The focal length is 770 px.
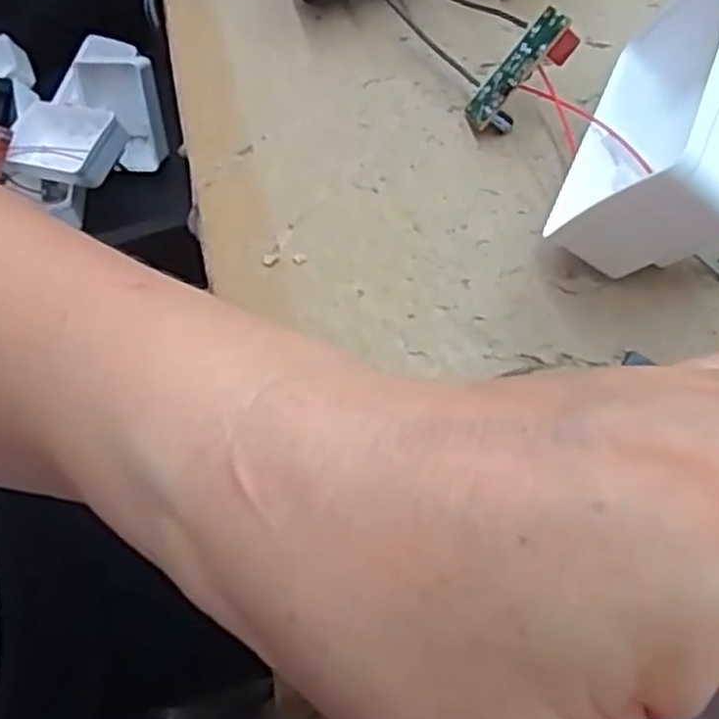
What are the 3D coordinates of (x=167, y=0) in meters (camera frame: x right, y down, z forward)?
(-0.079, -0.150, 0.314)

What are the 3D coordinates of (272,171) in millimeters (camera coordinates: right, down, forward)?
(-28, -64, 258)

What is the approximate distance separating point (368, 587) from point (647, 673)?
3.6 centimetres

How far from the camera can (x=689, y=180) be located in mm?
166

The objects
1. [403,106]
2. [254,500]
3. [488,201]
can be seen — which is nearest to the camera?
[254,500]

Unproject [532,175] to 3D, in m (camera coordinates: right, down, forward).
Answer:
(0.056, -0.059, 0.237)

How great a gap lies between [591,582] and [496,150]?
0.179 m

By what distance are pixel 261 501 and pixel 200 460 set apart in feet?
0.049

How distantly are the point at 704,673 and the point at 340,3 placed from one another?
275 mm

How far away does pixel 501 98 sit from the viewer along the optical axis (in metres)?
0.240

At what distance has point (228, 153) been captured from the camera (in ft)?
0.866

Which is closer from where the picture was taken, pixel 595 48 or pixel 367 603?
pixel 367 603

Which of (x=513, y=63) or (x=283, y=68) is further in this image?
(x=283, y=68)

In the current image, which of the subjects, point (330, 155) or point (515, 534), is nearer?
point (515, 534)

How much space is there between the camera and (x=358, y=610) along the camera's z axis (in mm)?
108

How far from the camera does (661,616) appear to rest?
3.66 inches

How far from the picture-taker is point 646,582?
0.094 metres

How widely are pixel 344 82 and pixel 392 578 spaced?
0.210m

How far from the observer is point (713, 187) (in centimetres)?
16.7

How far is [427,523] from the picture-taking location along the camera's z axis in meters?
0.108

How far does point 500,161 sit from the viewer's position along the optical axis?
0.243 meters

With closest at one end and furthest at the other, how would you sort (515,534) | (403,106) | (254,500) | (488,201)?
(515,534)
(254,500)
(488,201)
(403,106)

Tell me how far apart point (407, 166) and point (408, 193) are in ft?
0.039
